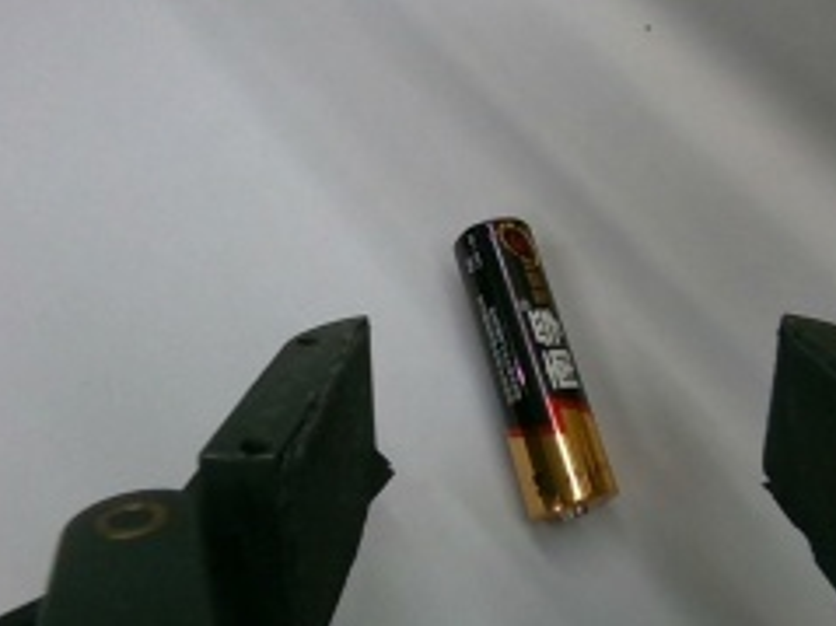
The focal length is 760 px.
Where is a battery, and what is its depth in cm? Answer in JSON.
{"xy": [564, 473], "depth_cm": 11.3}
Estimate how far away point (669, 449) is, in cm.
12.4
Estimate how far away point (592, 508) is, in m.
0.121
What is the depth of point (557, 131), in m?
0.148
